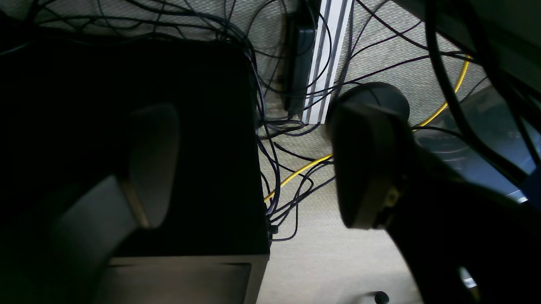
> From the camera, how far is the spot at [293, 65]? (in inches) Tell me briefly.
Looks like 24 inches.
> depth from camera for the spot at [9, 3]
(in inches) Answer in a sentence.
The depth is 21 inches.
> distance camera the spot at [121, 15]
(in inches) Answer in a sentence.
It's roughly 22 inches from the lens.
> Please give distance of the spot at [300, 225] from the spot at [293, 65]. (in inches) Tell me briefly.
Estimated: 26 inches.
> In this picture, how far from the camera is the spot at [218, 5]? (in inches) Tell me briefly.
Maybe 23 inches.
